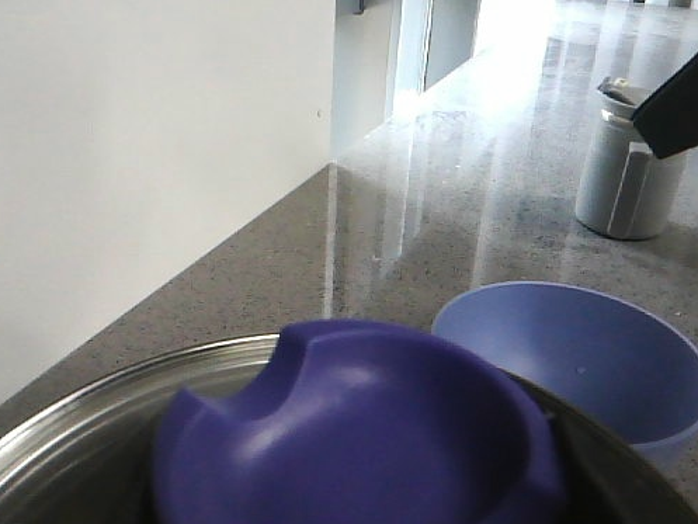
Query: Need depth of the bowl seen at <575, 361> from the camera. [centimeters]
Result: 44.3 cm
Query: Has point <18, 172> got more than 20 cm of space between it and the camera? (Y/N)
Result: Y
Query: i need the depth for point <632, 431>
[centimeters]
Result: 40.6 cm
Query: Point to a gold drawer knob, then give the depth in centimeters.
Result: No gold drawer knob in view, so I can't say.
